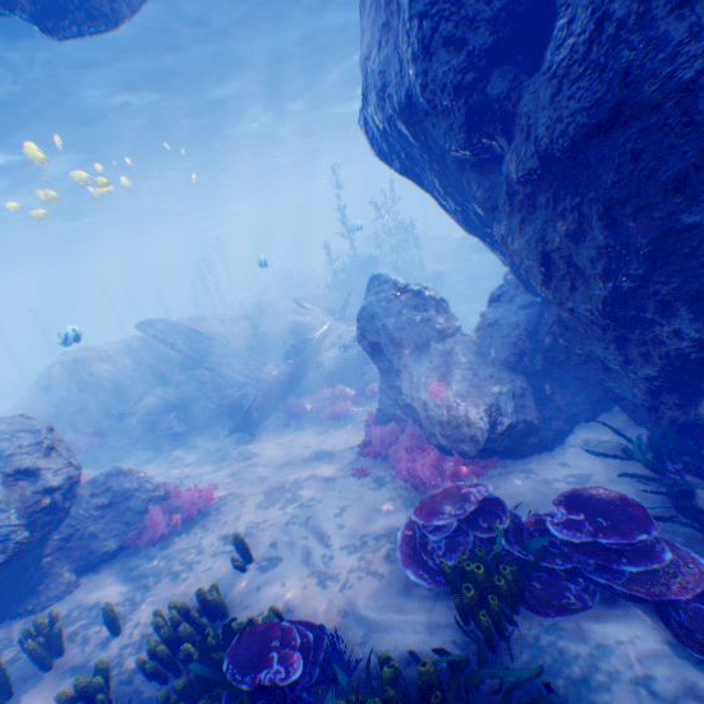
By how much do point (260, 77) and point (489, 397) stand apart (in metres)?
19.7

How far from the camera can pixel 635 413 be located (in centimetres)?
731

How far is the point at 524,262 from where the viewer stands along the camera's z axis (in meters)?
6.16

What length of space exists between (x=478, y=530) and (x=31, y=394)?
749 inches

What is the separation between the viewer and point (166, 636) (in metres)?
5.47

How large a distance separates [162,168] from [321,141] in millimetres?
13607

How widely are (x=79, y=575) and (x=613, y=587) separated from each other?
903 cm

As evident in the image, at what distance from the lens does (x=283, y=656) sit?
4320 mm

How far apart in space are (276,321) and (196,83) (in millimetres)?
10906

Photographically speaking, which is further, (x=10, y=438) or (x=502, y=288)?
(x=502, y=288)

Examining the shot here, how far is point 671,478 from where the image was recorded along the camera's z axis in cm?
581

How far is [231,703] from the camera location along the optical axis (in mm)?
4121

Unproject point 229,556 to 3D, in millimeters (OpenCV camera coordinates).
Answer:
(-2275, 3792, 7366)

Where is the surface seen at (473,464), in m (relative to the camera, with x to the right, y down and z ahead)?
(2.23, 2.09, 7.53)

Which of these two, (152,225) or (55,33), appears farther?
(152,225)

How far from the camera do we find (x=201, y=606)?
234 inches

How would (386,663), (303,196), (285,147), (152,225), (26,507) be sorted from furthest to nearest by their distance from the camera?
(303,196) → (152,225) → (285,147) → (26,507) → (386,663)

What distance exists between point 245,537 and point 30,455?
161 inches

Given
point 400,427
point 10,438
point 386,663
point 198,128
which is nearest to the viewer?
point 386,663

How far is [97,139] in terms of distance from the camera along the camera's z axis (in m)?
20.6

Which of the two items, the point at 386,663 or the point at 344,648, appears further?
the point at 344,648

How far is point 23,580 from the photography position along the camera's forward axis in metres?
7.00

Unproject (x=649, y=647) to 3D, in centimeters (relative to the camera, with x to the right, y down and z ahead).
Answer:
(300, 299, 409)
